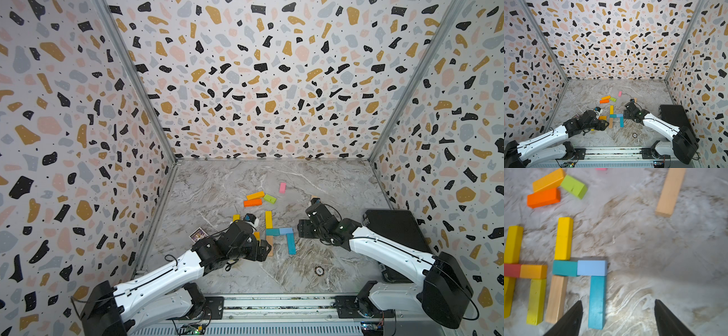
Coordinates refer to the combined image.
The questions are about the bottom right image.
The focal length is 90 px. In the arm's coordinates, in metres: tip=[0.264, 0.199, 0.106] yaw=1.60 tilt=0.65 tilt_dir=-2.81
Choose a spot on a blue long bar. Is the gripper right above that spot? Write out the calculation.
Blue long bar: pixel (597, 301)
Where the gripper would land: (629, 286)
Offset right in the image ≈ -0.061 m
Offset up in the image ≈ -0.027 m
Image right, in the arm's axes = (cos(yaw), sin(yaw)) = (cos(1.60), sin(1.60)) = (-0.029, 1.000)
Image up, in the arm's axes = (-sin(yaw), cos(yaw)) = (-1.000, -0.029)
Move = offset right · image right + offset up · image up = -0.061 · (-0.029, 1.000) + (-0.027) · (-1.000, -0.029) = (0.029, -0.060) m
Target = tip + move = (0.264, 0.199) + (0.029, -0.060) = (0.293, 0.139) m
Length of the move = √(0.029² + (-0.060)²) = 0.067 m
Lined up (within 0.02 m)? 0.067 ≥ 0.02, so no
